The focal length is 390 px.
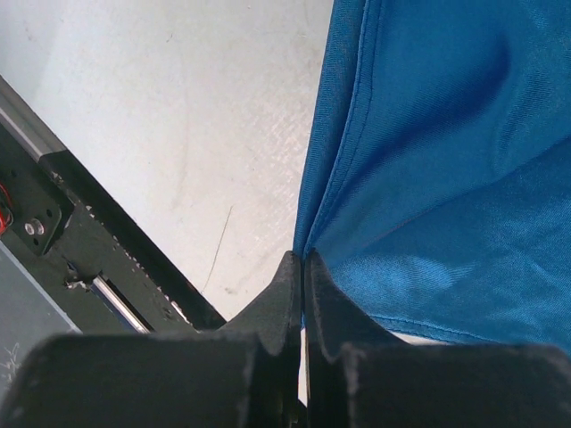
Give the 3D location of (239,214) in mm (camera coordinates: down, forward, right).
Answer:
(0, 230, -27)

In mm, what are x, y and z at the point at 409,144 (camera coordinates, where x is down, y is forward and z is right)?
(-30, 160, 53)

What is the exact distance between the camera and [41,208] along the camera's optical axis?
298 mm

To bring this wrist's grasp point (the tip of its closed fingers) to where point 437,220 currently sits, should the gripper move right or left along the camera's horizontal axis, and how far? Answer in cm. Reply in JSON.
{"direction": "right", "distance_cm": 6.3}

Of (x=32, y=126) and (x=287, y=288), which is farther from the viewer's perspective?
(x=32, y=126)

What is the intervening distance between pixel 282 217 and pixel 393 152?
7.8 cm

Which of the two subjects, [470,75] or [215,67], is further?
[215,67]

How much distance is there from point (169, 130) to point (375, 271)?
0.14 meters

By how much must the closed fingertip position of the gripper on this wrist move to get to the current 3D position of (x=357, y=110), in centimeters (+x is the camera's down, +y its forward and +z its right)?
(-6.0, 0.7, 2.2)

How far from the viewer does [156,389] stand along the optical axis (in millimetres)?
31

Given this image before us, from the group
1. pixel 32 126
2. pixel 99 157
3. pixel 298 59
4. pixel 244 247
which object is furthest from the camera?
pixel 32 126

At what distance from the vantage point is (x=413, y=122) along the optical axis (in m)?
0.16

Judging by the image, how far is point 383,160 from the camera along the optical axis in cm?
16.5

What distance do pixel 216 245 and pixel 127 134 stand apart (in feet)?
0.29

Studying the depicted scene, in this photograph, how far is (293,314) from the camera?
88 millimetres

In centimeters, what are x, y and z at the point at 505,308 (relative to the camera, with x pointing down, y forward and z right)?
(4.4, 17.3, 10.3)

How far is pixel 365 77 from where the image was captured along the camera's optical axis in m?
0.15

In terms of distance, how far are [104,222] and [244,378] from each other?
0.29 meters

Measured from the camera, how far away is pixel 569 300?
16.3cm

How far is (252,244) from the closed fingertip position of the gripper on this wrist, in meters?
0.09

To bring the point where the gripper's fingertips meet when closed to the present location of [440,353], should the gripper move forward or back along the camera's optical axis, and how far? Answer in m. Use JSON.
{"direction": "back", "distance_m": 0.118}

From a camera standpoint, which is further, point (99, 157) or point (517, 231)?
point (99, 157)

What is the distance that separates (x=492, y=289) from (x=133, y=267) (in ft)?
0.78

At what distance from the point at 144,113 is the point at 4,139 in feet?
0.45

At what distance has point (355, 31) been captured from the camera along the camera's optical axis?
0.15 m

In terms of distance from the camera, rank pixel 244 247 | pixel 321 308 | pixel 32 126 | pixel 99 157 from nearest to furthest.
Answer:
1. pixel 321 308
2. pixel 244 247
3. pixel 99 157
4. pixel 32 126

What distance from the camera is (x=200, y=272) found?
0.26 m
